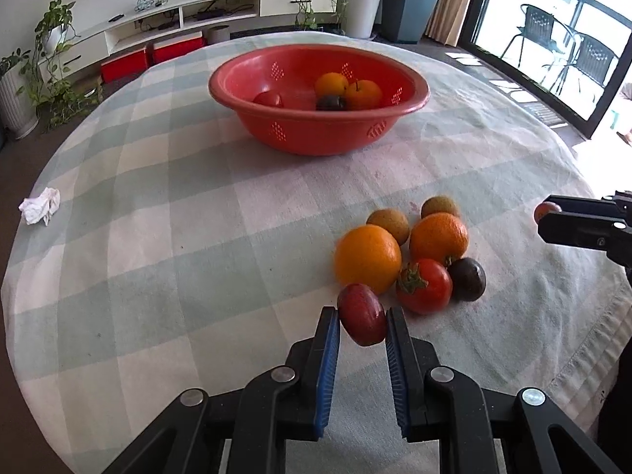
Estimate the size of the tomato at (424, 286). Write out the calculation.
Real span: about 3.1 cm
Opposite edges: (417, 312), (432, 259)
Span in pixels = sqrt((432 - 417)^2 + (312 - 259)^2) = 55 px
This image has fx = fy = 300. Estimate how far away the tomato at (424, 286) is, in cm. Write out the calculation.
Depth = focal length * real span / span in pixels = 300 * 3.1 / 55 = 16.9 cm
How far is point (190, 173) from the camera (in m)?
0.224
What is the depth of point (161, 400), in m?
0.123
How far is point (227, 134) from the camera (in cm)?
26.1
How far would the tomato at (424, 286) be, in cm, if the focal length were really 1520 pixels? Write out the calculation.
Depth = focal length * real span / span in pixels = 1520 * 3.1 / 55 = 85.7 cm
